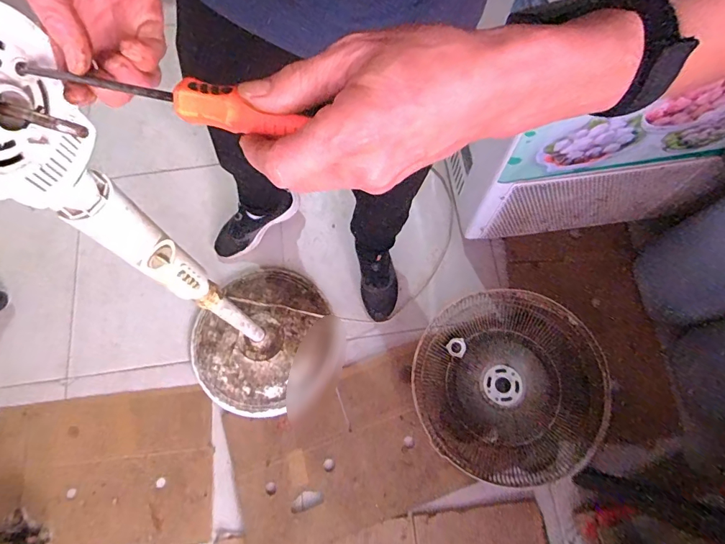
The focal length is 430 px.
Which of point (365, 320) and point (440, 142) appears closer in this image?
point (440, 142)

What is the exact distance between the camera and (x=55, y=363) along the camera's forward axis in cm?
110.5

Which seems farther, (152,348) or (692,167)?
(152,348)

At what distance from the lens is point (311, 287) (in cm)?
118.1

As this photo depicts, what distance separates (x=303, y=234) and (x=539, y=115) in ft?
3.362

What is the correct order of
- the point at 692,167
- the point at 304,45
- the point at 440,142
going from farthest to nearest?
the point at 692,167
the point at 304,45
the point at 440,142

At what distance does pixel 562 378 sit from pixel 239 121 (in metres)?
1.041

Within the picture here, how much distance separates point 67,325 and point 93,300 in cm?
8.6

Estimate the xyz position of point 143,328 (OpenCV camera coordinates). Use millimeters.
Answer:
(-591, 152, 1159)

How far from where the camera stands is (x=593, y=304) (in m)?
1.087

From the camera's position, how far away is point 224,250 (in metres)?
1.180

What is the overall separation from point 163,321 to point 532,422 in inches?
38.70

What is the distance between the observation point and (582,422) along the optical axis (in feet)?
3.234

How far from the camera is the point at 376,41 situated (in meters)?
0.210

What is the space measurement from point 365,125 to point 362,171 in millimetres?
25

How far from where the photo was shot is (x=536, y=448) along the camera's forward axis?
0.993 meters

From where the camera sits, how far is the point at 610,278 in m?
1.096

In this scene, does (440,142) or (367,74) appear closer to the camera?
(367,74)

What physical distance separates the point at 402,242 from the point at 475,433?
1.788ft

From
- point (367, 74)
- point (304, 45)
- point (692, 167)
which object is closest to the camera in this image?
point (367, 74)

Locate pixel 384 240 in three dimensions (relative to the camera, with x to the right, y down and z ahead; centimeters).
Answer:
(5.3, -7.5, 102.9)

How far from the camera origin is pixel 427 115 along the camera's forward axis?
21.3 centimetres

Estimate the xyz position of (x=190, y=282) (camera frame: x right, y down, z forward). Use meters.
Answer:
(-0.247, 0.015, 0.616)
